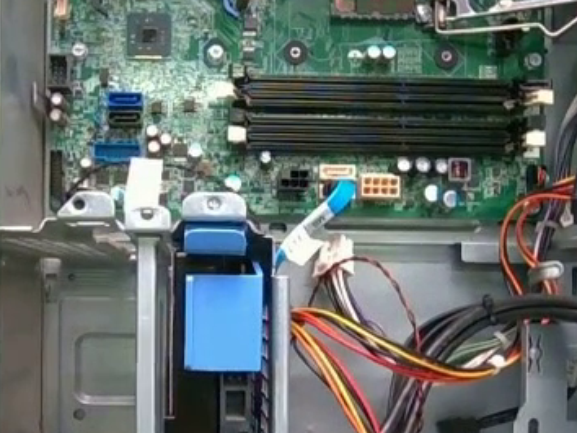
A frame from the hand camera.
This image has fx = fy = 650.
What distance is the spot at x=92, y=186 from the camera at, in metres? 0.307 m
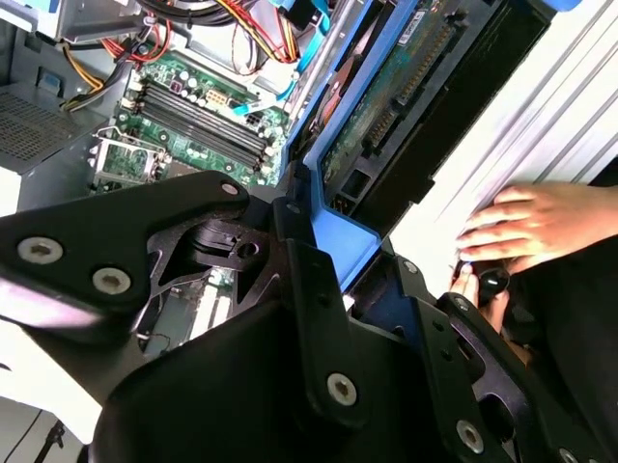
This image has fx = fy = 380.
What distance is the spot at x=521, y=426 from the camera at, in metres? 0.091 m
